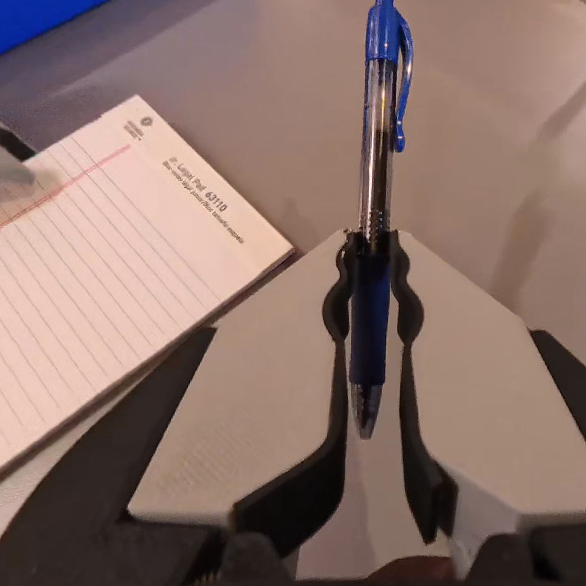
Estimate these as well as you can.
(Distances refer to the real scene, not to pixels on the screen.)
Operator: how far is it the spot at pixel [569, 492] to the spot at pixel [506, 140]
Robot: 9.2 inches.
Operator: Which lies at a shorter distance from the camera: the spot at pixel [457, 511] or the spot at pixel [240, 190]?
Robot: The spot at pixel [457, 511].
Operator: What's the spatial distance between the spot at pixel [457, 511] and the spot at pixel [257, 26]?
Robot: 13.4 inches.
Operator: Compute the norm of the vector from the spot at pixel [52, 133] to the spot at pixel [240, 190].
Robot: 4.7 inches.
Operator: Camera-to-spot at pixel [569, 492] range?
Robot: 2.4 inches.
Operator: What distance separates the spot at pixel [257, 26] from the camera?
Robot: 13.0 inches.
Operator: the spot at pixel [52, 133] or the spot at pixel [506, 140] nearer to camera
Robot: The spot at pixel [506, 140].
